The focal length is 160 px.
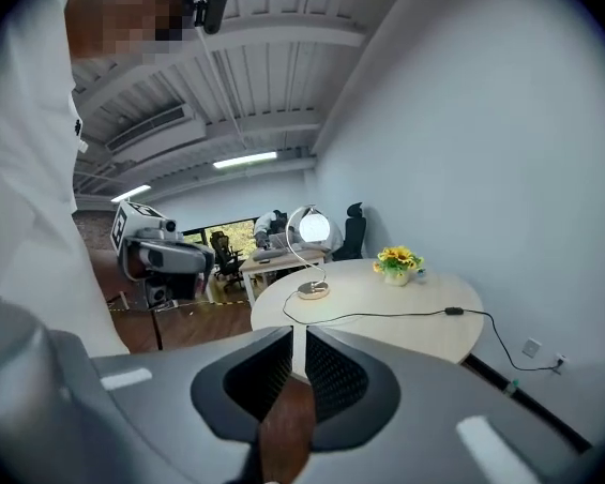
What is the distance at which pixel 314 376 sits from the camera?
0.281ft

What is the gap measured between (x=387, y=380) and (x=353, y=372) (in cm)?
1.7

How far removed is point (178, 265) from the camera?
0.460 feet

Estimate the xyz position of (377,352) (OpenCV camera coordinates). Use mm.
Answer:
(36, 53, 63)

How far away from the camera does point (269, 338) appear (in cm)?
7.9

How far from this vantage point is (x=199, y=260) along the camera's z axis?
14.9cm

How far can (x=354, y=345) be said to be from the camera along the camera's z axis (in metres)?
0.07

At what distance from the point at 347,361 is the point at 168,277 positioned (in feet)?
0.65

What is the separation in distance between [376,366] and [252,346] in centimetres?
5.8

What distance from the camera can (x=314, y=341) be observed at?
8.8cm

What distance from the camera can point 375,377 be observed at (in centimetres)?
4.8

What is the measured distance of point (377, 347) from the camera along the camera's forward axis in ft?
0.22

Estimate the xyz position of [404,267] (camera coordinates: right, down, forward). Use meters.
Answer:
(0.408, 0.100, 0.580)

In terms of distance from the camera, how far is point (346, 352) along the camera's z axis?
6.6cm

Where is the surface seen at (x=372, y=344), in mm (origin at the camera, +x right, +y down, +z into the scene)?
(37, 54, 72)
